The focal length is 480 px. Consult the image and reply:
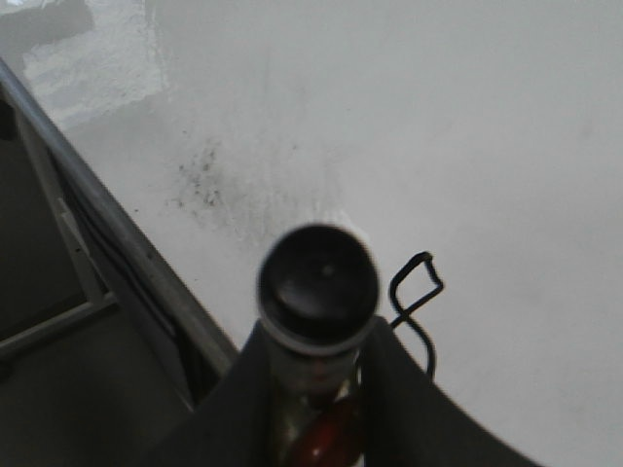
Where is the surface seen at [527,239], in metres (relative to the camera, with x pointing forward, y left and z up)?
(0.214, -0.094, -0.007)

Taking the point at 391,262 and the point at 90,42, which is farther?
the point at 90,42

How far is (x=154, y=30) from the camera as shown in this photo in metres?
0.409

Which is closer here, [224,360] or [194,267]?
[224,360]

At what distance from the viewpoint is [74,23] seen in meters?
0.489

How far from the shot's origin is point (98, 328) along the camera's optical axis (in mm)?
1271

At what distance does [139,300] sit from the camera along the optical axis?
0.601 m

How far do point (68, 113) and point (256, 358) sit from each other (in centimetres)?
44.6

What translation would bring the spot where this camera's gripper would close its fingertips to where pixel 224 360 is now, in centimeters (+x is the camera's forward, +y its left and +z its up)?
(17.2, 5.6, -5.1)

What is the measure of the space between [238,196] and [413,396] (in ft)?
0.830

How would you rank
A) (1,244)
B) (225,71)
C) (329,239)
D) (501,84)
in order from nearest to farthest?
(329,239)
(501,84)
(225,71)
(1,244)

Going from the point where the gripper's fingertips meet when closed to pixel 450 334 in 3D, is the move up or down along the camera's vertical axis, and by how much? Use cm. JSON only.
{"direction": "down", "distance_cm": 2.0}

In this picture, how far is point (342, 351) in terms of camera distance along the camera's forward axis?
6.8cm

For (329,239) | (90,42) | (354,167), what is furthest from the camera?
(90,42)

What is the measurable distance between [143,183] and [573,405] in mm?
316

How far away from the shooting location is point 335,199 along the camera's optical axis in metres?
0.276

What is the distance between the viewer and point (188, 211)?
340 millimetres

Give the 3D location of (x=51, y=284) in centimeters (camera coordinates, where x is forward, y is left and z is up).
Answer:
(115.3, 63.4, -14.7)

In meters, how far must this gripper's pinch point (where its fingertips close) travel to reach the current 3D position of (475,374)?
0.127

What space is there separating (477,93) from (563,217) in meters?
0.074

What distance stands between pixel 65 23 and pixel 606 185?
522mm

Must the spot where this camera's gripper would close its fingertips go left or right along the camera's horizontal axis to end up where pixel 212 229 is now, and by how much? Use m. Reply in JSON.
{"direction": "left", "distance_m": 0.071}

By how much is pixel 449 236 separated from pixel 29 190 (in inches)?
39.28

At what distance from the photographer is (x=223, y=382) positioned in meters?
0.084

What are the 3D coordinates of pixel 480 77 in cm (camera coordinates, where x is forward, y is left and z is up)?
(23.9, -8.2, 7.3)

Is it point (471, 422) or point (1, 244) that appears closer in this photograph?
point (471, 422)

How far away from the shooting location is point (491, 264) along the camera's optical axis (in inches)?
8.68
